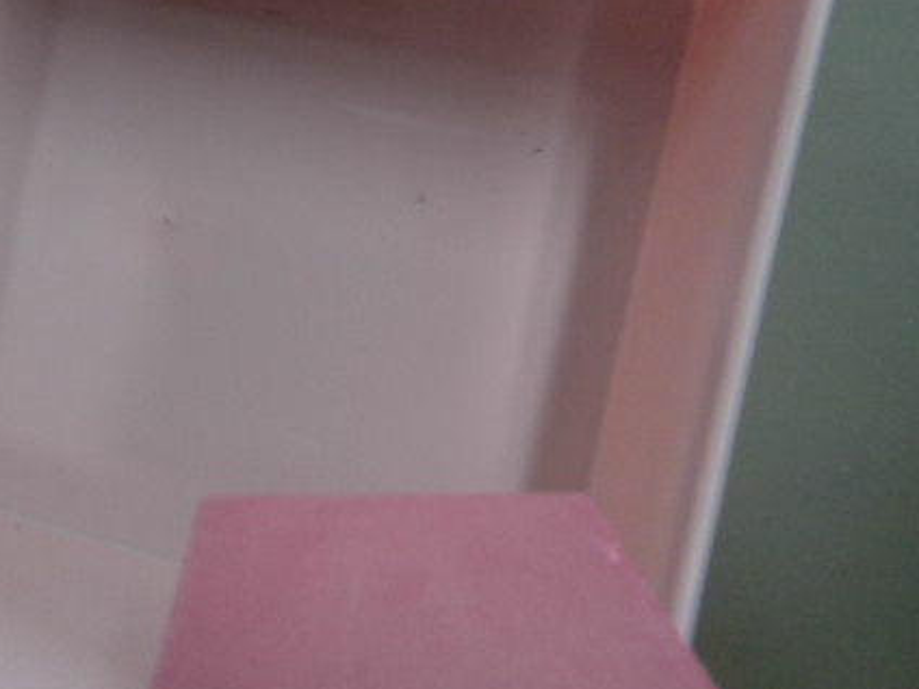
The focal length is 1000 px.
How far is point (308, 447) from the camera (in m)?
0.339
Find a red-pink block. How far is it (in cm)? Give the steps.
Pixel: (334, 618)
Opposite edges: (172, 616), (666, 616)
Size in pixels = 666 − 172 = 494 px
Physical size ≈ 6.2 cm
Depth = focal length × physical size ÷ size in pixels = 1000 × 6.2 ÷ 494 = 12.6 cm
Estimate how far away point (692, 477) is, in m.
0.226
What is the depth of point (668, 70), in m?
0.320
